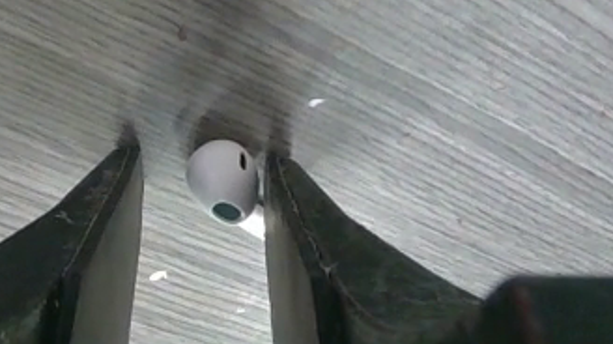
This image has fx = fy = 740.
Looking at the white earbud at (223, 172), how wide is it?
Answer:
0.016m
